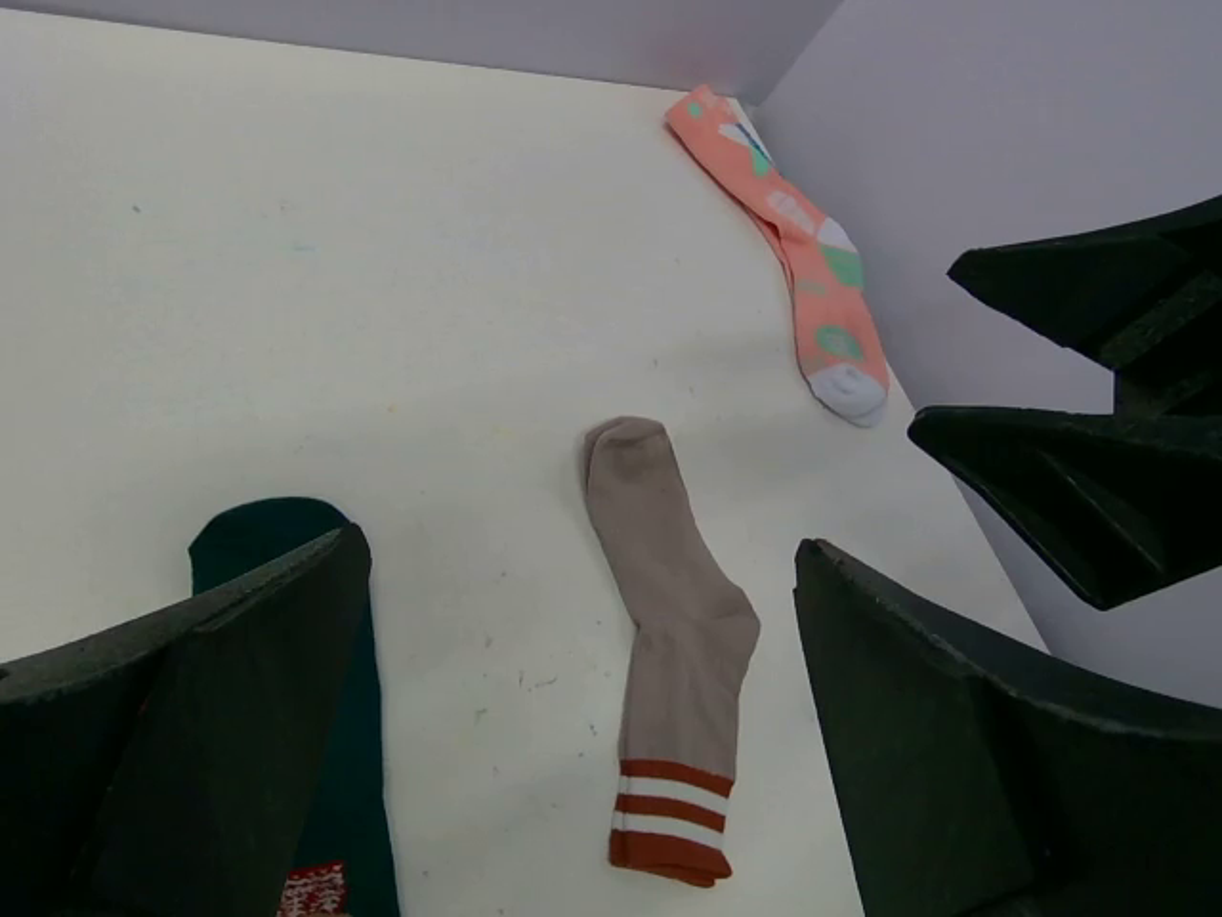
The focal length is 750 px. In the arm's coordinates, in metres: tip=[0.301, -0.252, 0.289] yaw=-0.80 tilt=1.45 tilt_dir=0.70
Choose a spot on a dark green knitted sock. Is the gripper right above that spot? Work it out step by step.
Dark green knitted sock: at (340, 874)
Where the gripper would land: (314, 757)
Offset right in the picture ≈ 0.020 m
Offset up in the picture ≈ -0.049 m
Picture right, in the arm's axes = (cos(yaw), sin(yaw)) = (cos(-0.80), sin(-0.80)) = (0.697, -0.717)
Picture up, in the arm's axes = (-sin(yaw), cos(yaw)) = (0.717, 0.697)
Move = offset right * picture right + offset up * picture up = 0.020 * (0.697, -0.717) + (-0.049) * (0.717, 0.697) = (-0.021, -0.048) m
New position = tip + move = (0.301, -0.252) + (-0.021, -0.048) = (0.280, -0.300) m
Length of the move = sqrt((-0.021)^2 + (-0.048)^2) = 0.052 m
Lined up (within 0.02 m)? 0.052 >= 0.02, so no
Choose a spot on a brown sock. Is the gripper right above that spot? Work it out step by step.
Brown sock: at (697, 625)
Where the gripper would land: (314, 757)
Offset right in the picture ≈ 0.215 m
Offset up in the picture ≈ 0.101 m
Picture right, in the arm's axes = (cos(yaw), sin(yaw)) = (cos(-0.80), sin(-0.80)) = (0.697, -0.717)
Picture up, in the arm's axes = (-sin(yaw), cos(yaw)) = (0.717, 0.697)
Move = offset right * picture right + offset up * picture up = 0.215 * (0.697, -0.717) + 0.101 * (0.717, 0.697) = (0.222, -0.084) m
New position = tip + move = (0.301, -0.252) + (0.222, -0.084) = (0.523, -0.336) m
Length of the move = sqrt(0.222^2 + (-0.084)^2) = 0.237 m
Lined up (within 0.02 m)? 0.237 >= 0.02, so no
